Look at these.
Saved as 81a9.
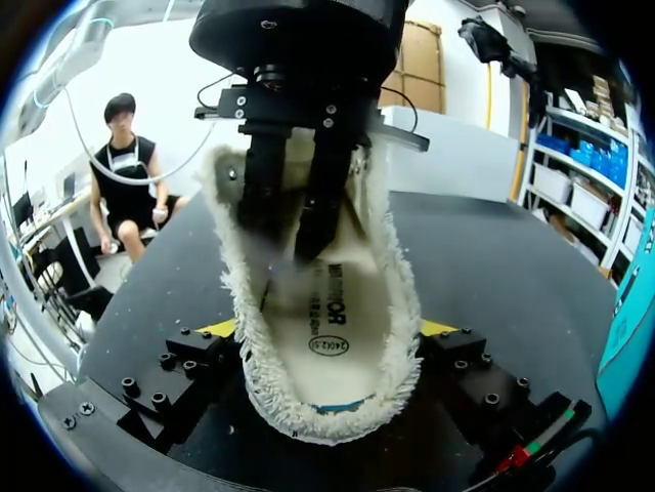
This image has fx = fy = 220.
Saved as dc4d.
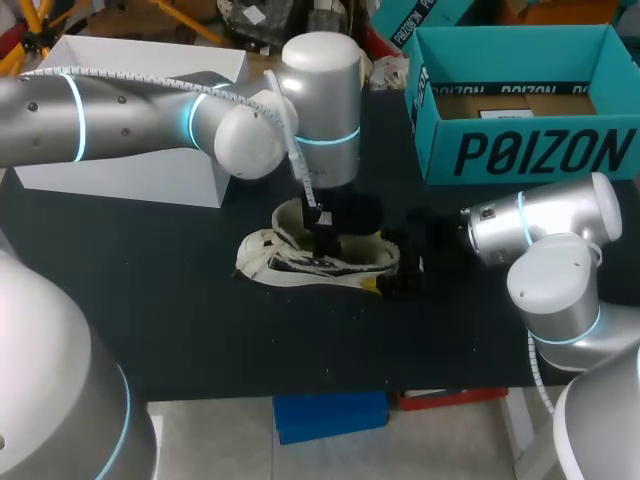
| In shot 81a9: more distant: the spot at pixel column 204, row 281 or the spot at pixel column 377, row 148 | The spot at pixel column 204, row 281. |
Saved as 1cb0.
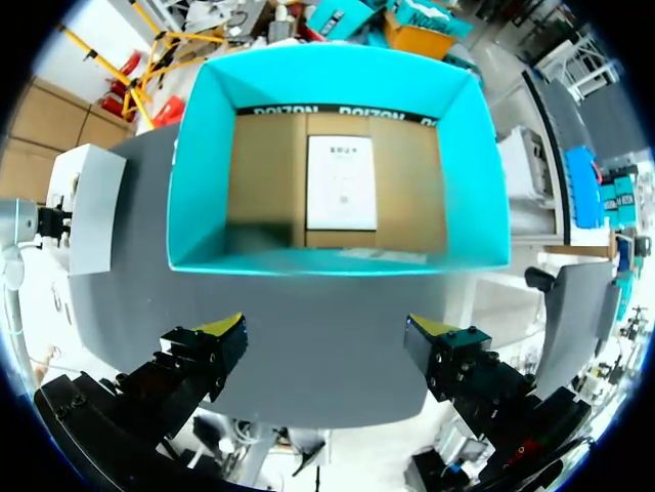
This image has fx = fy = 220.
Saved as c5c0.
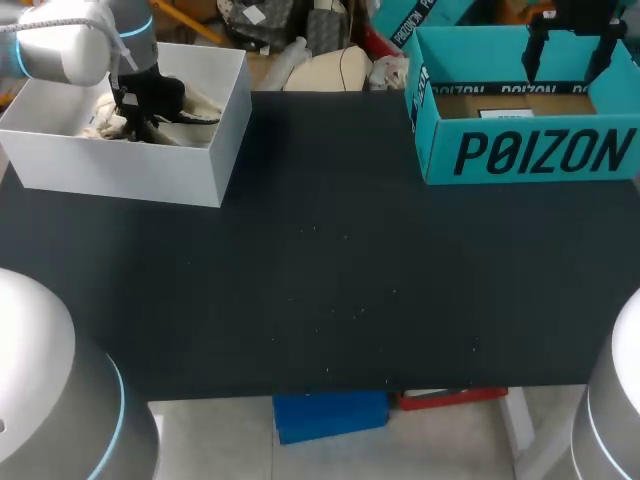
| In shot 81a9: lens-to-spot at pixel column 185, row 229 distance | 9.0 in. |
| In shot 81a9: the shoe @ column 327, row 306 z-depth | 4.3 in. |
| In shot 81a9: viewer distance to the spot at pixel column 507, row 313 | 4.6 in. |
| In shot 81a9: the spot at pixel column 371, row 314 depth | 4.1 in. |
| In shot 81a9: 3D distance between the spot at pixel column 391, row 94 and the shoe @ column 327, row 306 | 61.5 in. |
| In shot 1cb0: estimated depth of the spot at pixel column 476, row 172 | 9.8 in. |
